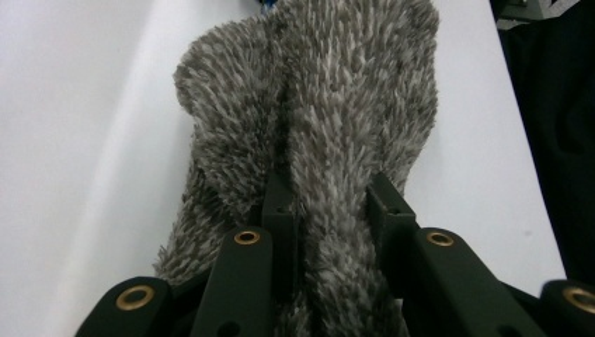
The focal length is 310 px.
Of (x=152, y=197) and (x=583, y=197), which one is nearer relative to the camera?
(x=152, y=197)

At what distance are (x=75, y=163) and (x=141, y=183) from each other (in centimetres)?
3.2

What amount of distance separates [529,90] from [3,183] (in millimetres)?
360

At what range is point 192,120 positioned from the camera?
15.0 cm

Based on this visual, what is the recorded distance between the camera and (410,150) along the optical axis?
3.95 inches

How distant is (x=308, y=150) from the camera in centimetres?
8.0

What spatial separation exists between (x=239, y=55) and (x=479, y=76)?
0.149 m

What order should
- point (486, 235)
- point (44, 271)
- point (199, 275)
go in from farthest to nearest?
point (486, 235) > point (44, 271) > point (199, 275)

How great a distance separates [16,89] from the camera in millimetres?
148

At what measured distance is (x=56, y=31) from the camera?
0.161 metres

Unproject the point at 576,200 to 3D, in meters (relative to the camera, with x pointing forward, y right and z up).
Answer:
(0.209, 0.192, -0.022)

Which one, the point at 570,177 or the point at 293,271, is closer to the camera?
the point at 293,271

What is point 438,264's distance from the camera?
6.1 cm

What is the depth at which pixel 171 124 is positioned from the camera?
148 mm

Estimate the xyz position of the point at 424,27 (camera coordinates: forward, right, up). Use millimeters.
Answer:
(103, 43, 48)

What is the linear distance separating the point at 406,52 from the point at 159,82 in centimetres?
12.1

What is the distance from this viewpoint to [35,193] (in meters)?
0.132
